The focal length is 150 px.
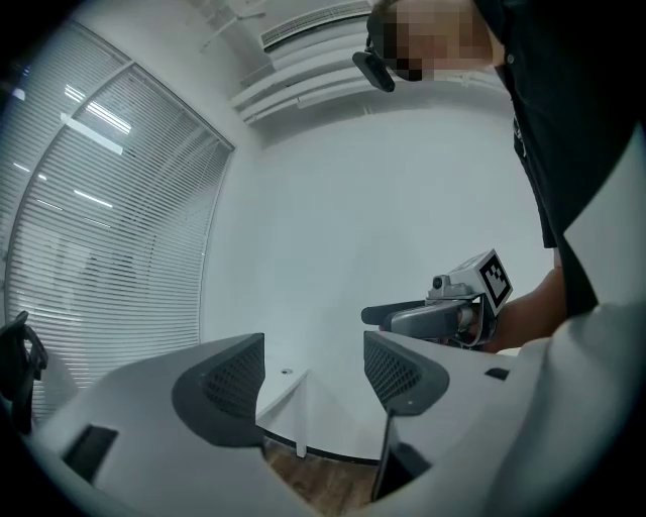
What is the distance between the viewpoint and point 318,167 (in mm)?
1067

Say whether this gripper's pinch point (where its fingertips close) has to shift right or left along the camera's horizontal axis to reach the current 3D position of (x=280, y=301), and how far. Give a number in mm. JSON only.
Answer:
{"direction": "left", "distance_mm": 288}

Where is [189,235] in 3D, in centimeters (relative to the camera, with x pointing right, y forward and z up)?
(-86.0, 79.2, 15.1)

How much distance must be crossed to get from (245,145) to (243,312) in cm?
152.7

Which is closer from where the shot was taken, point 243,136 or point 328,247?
point 328,247

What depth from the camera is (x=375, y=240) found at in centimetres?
82.5

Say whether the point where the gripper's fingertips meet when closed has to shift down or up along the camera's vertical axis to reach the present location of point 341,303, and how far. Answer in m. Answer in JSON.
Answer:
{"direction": "down", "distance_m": 0.194}

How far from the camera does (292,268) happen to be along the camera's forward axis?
0.977 m

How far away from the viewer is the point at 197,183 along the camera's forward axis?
82.1cm

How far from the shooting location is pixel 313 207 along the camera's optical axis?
1.009m

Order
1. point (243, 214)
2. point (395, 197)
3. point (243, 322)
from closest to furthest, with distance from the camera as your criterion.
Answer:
point (395, 197), point (243, 322), point (243, 214)

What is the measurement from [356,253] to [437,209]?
1.792ft

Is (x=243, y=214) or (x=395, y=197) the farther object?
(x=243, y=214)

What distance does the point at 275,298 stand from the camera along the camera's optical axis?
0.984 meters

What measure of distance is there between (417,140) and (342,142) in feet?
1.879

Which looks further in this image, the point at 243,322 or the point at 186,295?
the point at 243,322

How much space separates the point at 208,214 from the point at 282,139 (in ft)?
3.532

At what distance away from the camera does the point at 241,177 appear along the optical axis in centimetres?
117.9

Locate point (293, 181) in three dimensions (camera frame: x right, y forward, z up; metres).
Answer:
(-0.234, 1.125, 0.622)

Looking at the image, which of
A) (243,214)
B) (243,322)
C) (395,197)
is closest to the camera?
(395,197)

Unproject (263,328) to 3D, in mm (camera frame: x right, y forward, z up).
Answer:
(-412, 977, -490)

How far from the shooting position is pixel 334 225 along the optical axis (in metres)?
0.929

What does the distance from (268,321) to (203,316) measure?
452 millimetres

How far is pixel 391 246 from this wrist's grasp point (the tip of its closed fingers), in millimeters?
783

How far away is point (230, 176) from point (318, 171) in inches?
28.80

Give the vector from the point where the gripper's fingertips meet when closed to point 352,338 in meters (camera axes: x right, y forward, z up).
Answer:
(0.156, 0.651, -0.379)

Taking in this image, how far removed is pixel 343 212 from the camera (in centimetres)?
92.5
